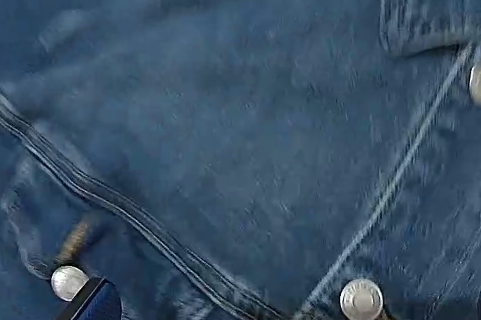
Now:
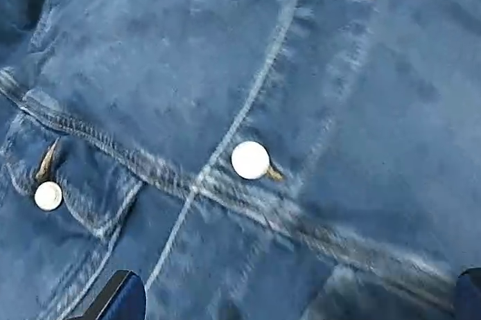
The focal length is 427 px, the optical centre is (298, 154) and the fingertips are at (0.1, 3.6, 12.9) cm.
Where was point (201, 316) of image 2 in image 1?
out of view
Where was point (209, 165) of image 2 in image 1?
[309, 302]
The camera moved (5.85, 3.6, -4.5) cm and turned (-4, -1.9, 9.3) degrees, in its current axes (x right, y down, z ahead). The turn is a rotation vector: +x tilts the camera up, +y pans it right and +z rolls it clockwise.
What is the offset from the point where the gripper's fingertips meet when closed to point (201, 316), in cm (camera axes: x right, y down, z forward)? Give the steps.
Same point in image 1: out of view, so can't triangulate
Estimated depth ≈ 17.6 cm
Right of the camera ≈ -4.3 cm
Down from the camera ≈ 7.2 cm
Offset = (right, down, depth) - fingertips = (-4.3, 7.2, 17.6) - (0.1, 3.6, 12.9) = (-4.4, 3.6, 4.7) cm
Between the fingers? no
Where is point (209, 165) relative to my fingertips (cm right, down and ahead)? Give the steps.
Same point in image 1: (309, 302)
Lens distortion: small
Corrected for the turn = (309, 302) rotated by (4, 1.9, -9.3) degrees = (344, 265)
Parallax in x = 344 - 209 = 135 px
Pixels from centre = 344 - 298 = 46 px
Depth = (focal length · move right - pixels from centre · move ahead) / parallax = (427 · 5.85 - 46 · (-4.5)) / 135 = (2497.95 - (-207)) / 135 = 2704.95 / 135 = 20.0 cm
Right of the camera = (x - centre x) · depth / focal length = (209 - 298) · 20.0 / 427 = -4.2 cm
Down from the camera = (y - centre y) · depth / focal length = (165 - 154) · 20.0 / 427 = 0.5 cm
Offset = (right, down, depth) - fingertips = (-4.2, 0.5, 20.0) - (0.1, 3.6, 12.9) = (-4.3, -3.1, 7.1) cm
Between the fingers? no
